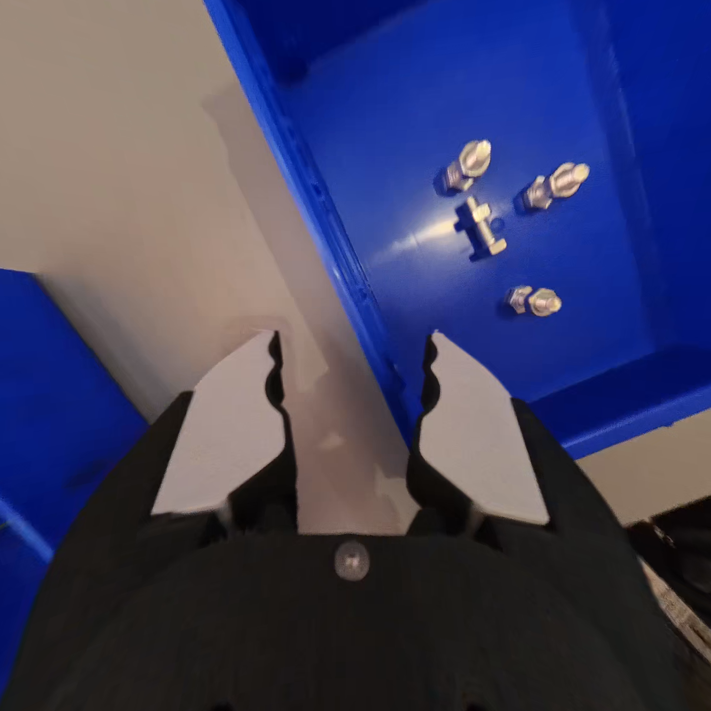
- Work out whether pixel (35,67) or pixel (366,323) is the more distant one.
- pixel (35,67)
- Work out whether pixel (41,660) or pixel (411,330) is the more distant one.
- pixel (411,330)
- How far does pixel (299,486) lie from the point of view of this shot (cm)? Roughly is fine.
- 25 cm
